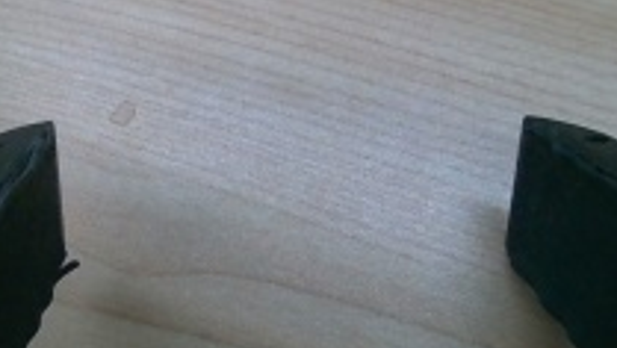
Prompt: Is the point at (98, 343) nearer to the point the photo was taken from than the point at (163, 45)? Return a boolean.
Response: true

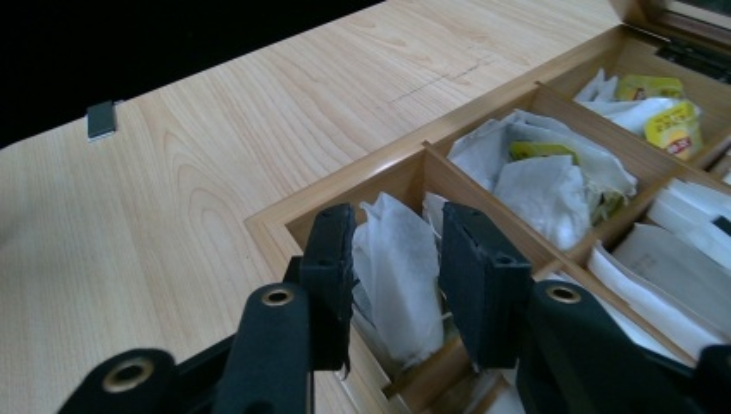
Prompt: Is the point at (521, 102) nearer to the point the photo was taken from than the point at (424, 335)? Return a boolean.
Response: false

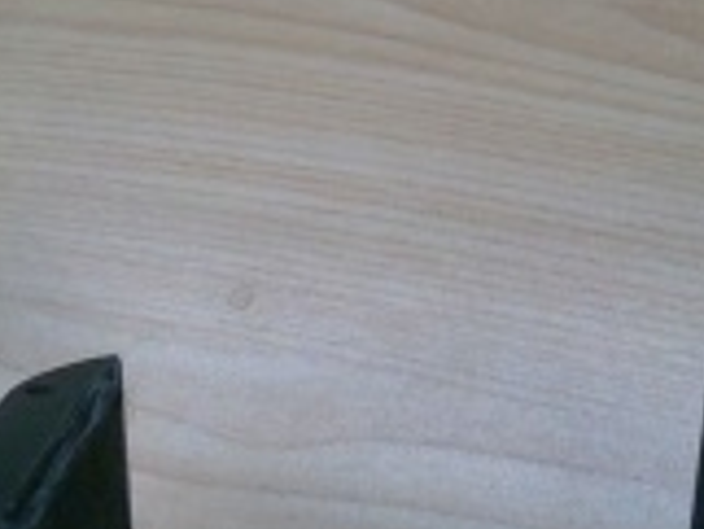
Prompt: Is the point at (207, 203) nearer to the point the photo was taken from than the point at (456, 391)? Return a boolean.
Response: false

